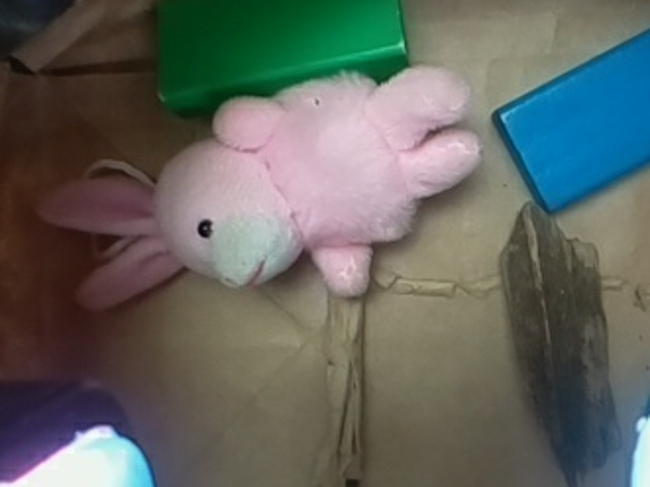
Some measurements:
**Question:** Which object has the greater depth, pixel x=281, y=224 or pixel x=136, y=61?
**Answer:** Pixel x=136, y=61 is further.

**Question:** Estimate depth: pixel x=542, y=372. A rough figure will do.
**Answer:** 6 inches, roughly.

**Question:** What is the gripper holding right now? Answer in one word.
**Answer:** Nothing

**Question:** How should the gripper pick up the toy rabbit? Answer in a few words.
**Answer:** Gently, around its body

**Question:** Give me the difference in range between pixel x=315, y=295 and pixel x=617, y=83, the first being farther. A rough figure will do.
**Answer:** Pixel x=315, y=295 is farther by 1 inch.

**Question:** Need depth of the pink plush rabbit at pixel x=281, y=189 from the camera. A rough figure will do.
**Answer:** The pink plush rabbit at pixel x=281, y=189 sits about 6 inches away.

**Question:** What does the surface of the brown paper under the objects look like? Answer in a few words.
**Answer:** Creased and wrinkled

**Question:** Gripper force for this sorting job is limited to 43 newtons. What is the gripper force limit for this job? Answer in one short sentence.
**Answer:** The gripper force limit is 43 newtons.

